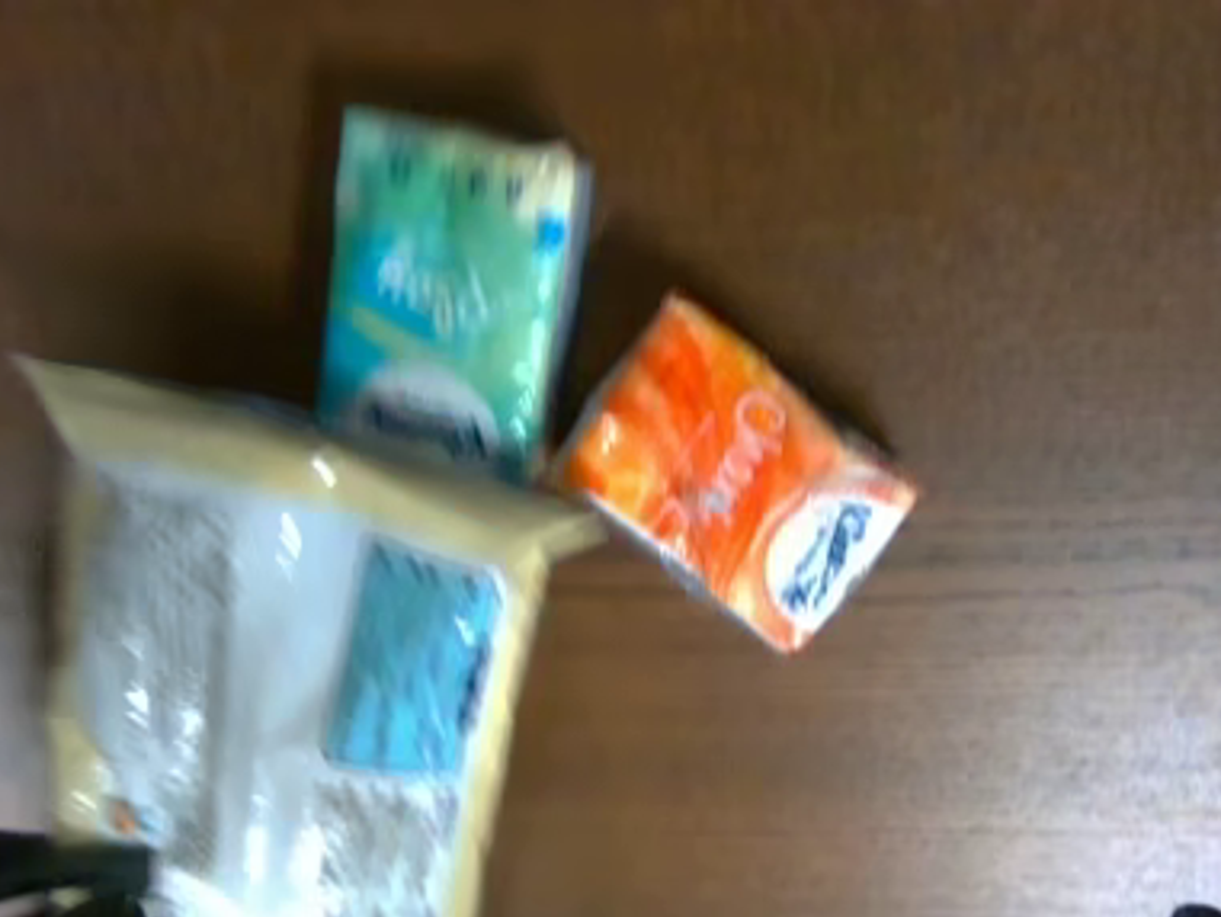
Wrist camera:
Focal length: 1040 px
- If this image were displayed normally, would the yellow packet at (299, 578) show up on the left or right half?
- left
- Would shoving the yellow packet at (299, 578) leftward bring it closer to the middle of the picture?
- no
